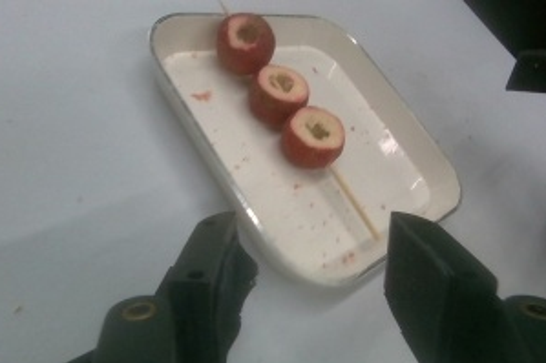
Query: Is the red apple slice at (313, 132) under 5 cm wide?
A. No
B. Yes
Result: B
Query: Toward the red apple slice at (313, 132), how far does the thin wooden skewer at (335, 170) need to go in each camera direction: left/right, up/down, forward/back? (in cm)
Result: Left by 1.4 cm, up by 1.6 cm, back by 2.1 cm
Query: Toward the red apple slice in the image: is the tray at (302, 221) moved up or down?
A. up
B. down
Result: A
